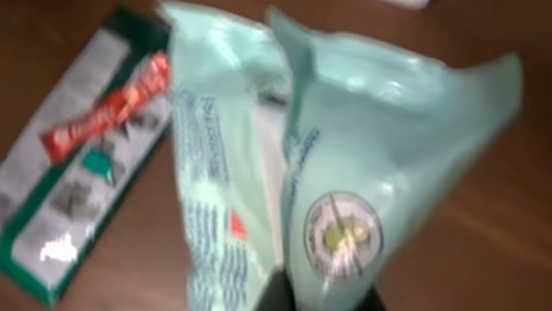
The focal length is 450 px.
the spot at pixel (x=17, y=44) camera distance:
52 cm
the spot at pixel (x=456, y=198) camera distance:
42 cm
the spot at pixel (x=40, y=284) camera distance:
45 cm
the spot at pixel (x=92, y=248) camera distance:
46 cm
the spot at pixel (x=505, y=299) camera distance:
40 cm
the spot at pixel (x=30, y=303) camera distance:
46 cm
